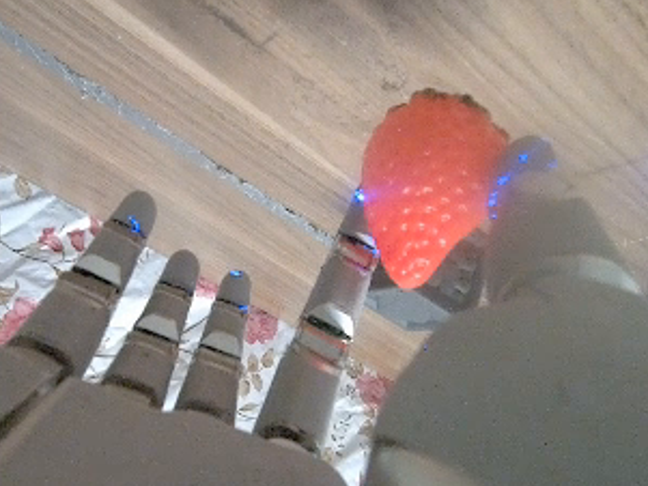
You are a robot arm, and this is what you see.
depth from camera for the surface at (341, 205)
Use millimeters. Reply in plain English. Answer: Close to 322 millimeters.
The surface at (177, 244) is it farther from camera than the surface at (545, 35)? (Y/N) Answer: Y
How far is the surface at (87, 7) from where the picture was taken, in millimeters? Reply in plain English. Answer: Close to 232 millimeters.
